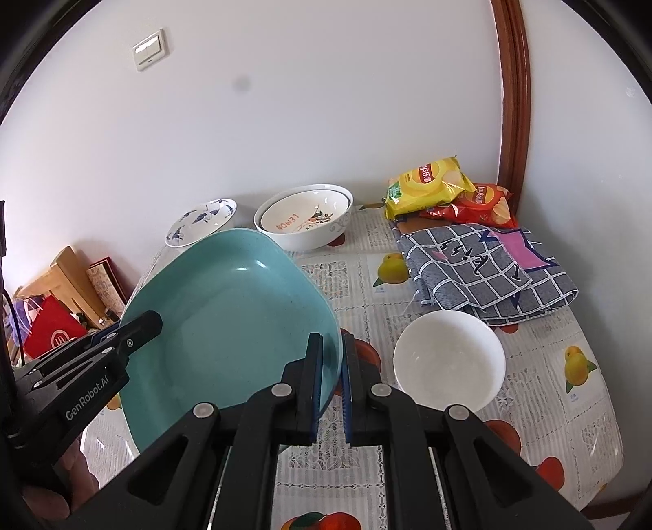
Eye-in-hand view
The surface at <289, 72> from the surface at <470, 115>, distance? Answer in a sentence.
It's about 421 millimetres.
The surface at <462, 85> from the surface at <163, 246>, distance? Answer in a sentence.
It's about 911 millimetres.
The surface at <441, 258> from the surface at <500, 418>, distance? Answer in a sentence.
It's about 243 millimetres.
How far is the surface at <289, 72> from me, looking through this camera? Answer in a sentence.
It's roughly 378 millimetres from the lens.
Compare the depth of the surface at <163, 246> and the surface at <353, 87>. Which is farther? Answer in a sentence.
The farther one is the surface at <163, 246>.
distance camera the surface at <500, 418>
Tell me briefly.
Roughly 209 millimetres.
